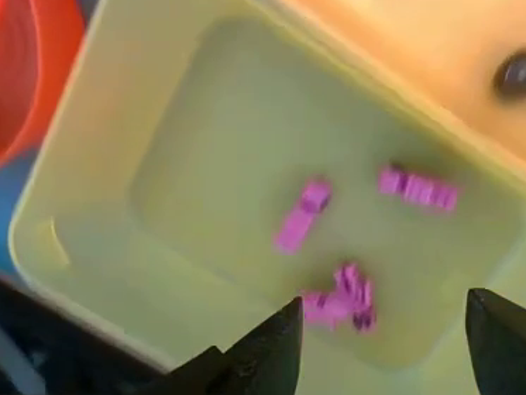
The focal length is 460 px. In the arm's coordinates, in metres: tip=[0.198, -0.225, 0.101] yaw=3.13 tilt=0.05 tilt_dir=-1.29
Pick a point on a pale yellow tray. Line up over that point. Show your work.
Pale yellow tray: at (95, 185)
Spot straight below the gripper: (357, 203)
Offset right in the image: about -0.112 m
Offset up in the image: about 0.014 m
Image right, in the arm's axes = (cos(yaw), sin(yaw)) = (cos(3.13), sin(3.13)) = (-1.000, 0.012)
Image up, in the arm's axes = (-sin(yaw), cos(yaw)) = (-0.012, -1.000)
Move = offset right * image right + offset up * image up = -0.112 * (-1.000, 0.012) + 0.014 * (-0.012, -1.000) = (0.112, -0.015) m
Goal = tip + move = (0.198, -0.225) + (0.112, -0.015) = (0.310, -0.240) m
Distance to move = sqrt(0.112^2 + (-0.015)^2) = 0.113 m
Lined up to begin with (within 0.02 m)? 0.113 >= 0.02, so no
